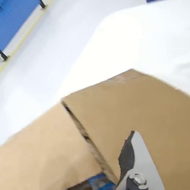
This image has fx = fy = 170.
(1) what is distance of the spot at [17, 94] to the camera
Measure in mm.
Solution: The spot at [17, 94] sits about 1825 mm away.
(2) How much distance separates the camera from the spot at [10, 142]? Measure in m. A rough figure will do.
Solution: Maybe 0.24 m.
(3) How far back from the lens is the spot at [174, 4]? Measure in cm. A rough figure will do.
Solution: Estimated at 58 cm.
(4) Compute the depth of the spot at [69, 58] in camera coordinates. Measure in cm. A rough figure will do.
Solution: Approximately 184 cm.
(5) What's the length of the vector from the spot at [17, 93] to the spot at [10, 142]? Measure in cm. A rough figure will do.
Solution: approx 177 cm
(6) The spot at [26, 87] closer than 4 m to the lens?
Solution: yes
